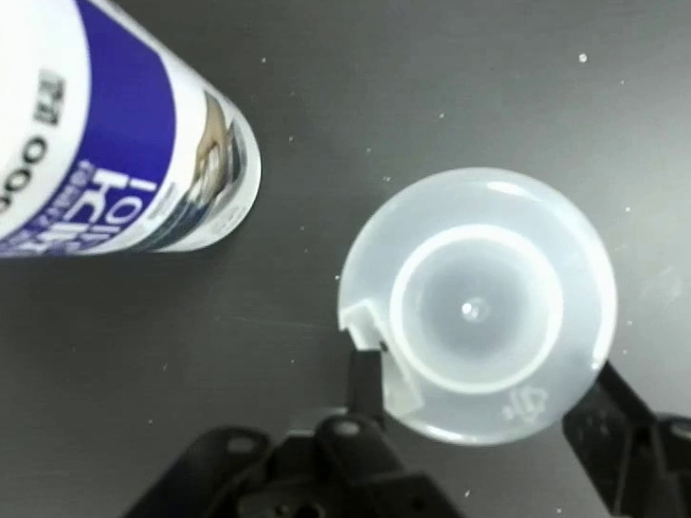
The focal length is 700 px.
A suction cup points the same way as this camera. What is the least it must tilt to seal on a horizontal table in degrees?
5°
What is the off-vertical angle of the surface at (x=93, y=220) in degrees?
2°
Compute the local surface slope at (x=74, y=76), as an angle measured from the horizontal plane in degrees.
87°
